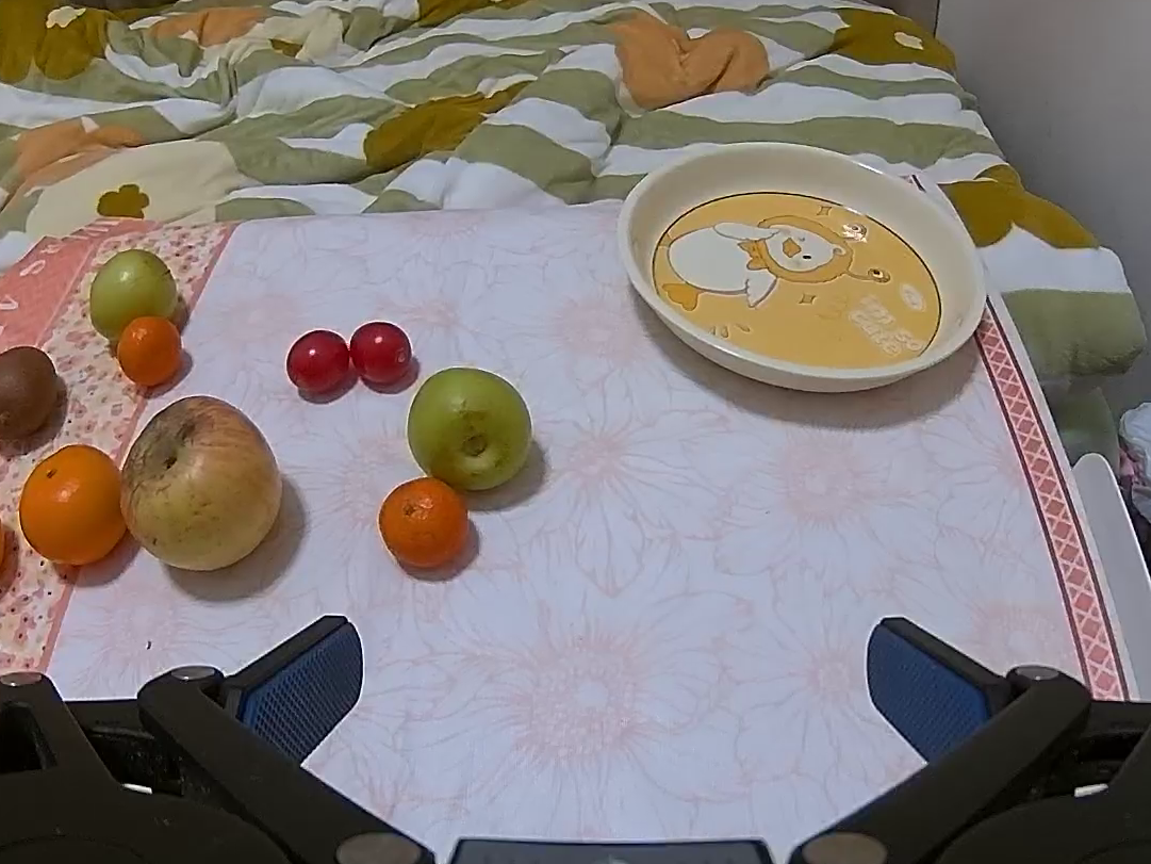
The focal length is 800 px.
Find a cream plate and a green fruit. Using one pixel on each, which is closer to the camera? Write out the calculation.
Cream plate: pixel (801, 269), depth: about 42.8 cm
Green fruit: pixel (470, 427), depth: about 31.2 cm
Comparison: 31.2 < 42.8
Closer: green fruit
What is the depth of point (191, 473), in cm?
27.7
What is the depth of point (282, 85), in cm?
91.5
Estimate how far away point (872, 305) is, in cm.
41.0
